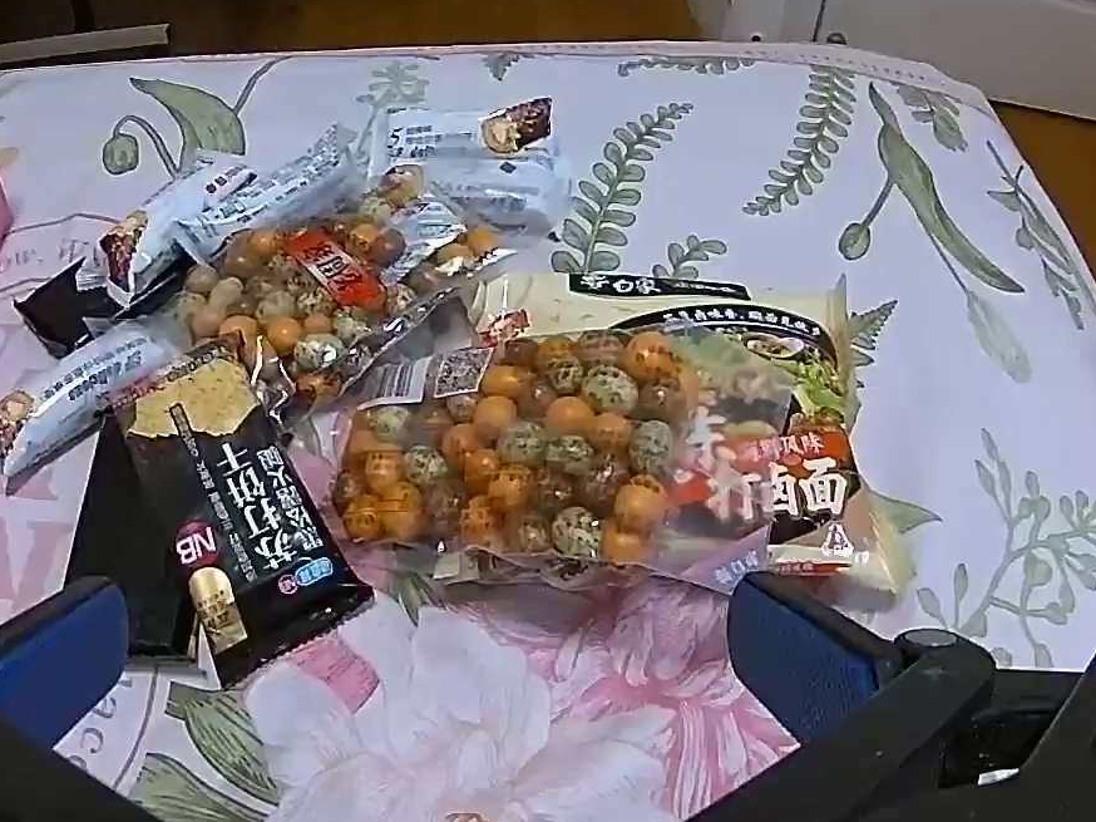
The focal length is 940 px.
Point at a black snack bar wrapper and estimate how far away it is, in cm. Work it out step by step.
Pixel: (260, 565)
Edges: (166, 545), (293, 473)
Apparent size = sqrt((293 - 166)^2 + (545 - 473)^2) = 146 px
Real size: about 5.4 cm
Depth = focal length * real size / apparent size = 940 * 5.4 / 146 = 34.8 cm
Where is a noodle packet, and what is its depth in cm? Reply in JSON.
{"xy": [768, 491], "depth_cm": 29.6}
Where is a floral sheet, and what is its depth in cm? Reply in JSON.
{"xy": [483, 718], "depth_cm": 30.7}
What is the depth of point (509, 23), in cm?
147.8
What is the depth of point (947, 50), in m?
1.281
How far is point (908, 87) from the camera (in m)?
0.561
